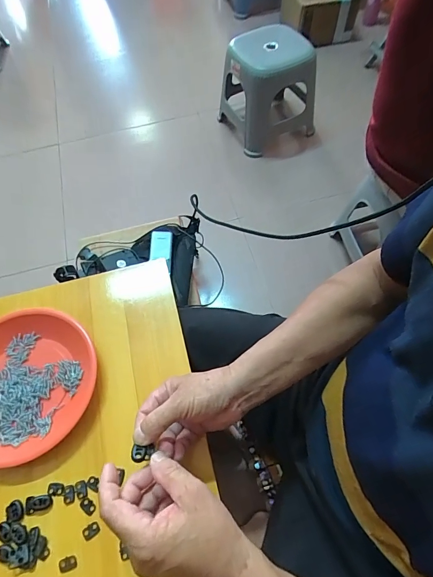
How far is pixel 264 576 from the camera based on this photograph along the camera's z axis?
272mm

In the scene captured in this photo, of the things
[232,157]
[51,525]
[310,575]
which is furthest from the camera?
[232,157]

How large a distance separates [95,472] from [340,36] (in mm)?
2227

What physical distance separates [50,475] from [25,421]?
0.073 m

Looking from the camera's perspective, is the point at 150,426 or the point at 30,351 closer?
the point at 150,426

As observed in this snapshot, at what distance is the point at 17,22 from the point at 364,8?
1.956 meters

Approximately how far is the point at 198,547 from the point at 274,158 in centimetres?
142.1

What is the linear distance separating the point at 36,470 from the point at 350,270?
0.451 m

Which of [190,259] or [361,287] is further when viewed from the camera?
[190,259]

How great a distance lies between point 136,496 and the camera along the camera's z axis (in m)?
0.330

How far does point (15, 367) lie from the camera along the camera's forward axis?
0.468m

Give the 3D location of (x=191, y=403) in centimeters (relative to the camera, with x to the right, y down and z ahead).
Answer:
(-2.6, 11.6, 35.0)

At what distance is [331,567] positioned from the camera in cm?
42.3

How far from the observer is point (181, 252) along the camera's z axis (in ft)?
2.776

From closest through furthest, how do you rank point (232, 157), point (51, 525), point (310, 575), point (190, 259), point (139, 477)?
point (139, 477) → point (51, 525) → point (310, 575) → point (190, 259) → point (232, 157)

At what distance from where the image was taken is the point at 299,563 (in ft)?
1.407

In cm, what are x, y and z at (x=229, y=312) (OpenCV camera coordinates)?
(2.0, 4.0, 56.4)

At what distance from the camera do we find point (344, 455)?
1.162 ft

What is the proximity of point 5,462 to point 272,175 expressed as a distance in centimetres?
134.0

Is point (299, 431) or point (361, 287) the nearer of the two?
point (361, 287)

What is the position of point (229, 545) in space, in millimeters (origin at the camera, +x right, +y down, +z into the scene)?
(11, 207, 278)

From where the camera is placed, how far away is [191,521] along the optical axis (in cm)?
28.4

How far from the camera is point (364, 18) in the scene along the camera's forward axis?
6.182 ft
